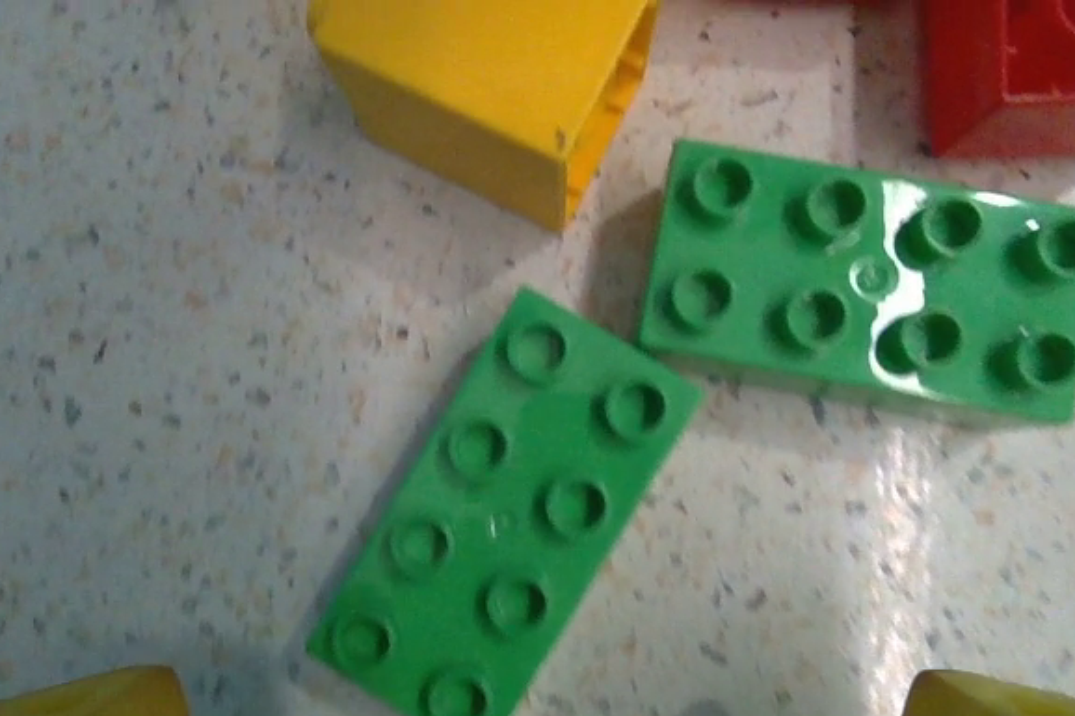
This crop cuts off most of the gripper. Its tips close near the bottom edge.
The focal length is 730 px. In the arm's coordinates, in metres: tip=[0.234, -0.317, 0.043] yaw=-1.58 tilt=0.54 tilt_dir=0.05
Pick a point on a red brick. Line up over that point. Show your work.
Red brick: at (1023, 66)
Going straight down, the gripper lands at: (542, 688)
Gap right in the picture ~ 0.067 m
Gap up in the picture ~ 0.088 m
Picture right, in the arm's axes = (cos(yaw), sin(yaw)) = (cos(-1.58), sin(-1.58)) = (-0.009, -1.000)
Picture up, in the arm's axes = (-sin(yaw), cos(yaw)) = (1.000, -0.009)
Move = gap right * picture right + gap up * picture up = 0.067 * (-0.009, -1.000) + 0.088 * (1.000, -0.009) = (0.087, -0.068) m
Target = tip + move = (0.234, -0.317) + (0.087, -0.068) = (0.321, -0.385) m
Distance to move = sqrt(0.087**2 + (-0.068)**2) = 0.110 m
Already lined up (within 0.02 m)? 0.110 >= 0.02, so no
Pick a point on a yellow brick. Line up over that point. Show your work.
Yellow brick: at (475, 84)
Going straight down, the gripper lands at: (542, 688)
Gap right in the picture ~ -0.009 m
Gap up in the picture ~ 0.081 m
Picture right, in the arm's axes = (cos(yaw), sin(yaw)) = (cos(-1.58), sin(-1.58)) = (-0.009, -1.000)
Picture up, in the arm's axes = (-sin(yaw), cos(yaw)) = (1.000, -0.009)
Move = gap right * picture right + gap up * picture up = -0.009 * (-0.009, -1.000) + 0.081 * (1.000, -0.009) = (0.081, 0.008) m
Target = tip + move = (0.234, -0.317) + (0.081, 0.008) = (0.315, -0.309) m
Distance to move = sqrt(0.081**2 + 0.008**2) = 0.081 m
Already lined up (within 0.02 m)? 0.081 >= 0.02, so no
